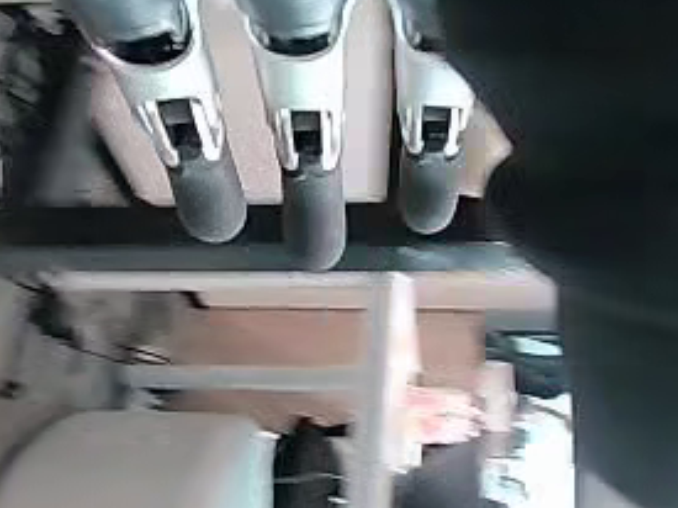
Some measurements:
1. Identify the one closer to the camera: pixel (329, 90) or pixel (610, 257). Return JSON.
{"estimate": "pixel (610, 257)"}
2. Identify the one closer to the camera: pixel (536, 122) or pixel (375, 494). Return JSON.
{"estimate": "pixel (536, 122)"}
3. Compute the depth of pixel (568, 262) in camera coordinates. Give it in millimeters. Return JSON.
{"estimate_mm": 62}
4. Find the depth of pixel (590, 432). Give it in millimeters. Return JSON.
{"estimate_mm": 67}
